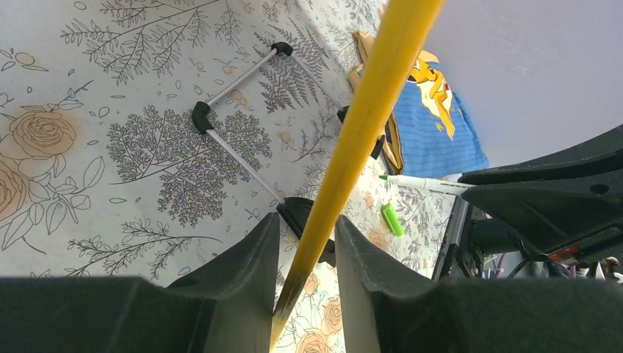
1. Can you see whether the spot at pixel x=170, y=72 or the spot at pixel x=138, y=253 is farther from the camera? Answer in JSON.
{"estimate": "spot at pixel x=170, y=72"}
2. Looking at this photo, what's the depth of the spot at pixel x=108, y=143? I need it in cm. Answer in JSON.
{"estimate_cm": 19.0}
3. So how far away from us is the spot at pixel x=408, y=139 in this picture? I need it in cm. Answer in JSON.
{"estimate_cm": 45.1}
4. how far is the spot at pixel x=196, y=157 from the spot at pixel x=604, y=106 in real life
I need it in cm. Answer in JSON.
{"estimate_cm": 80.3}
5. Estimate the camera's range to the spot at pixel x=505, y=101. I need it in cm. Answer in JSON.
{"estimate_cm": 71.7}
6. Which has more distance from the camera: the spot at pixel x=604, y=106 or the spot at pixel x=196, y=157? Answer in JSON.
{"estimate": "spot at pixel x=604, y=106"}
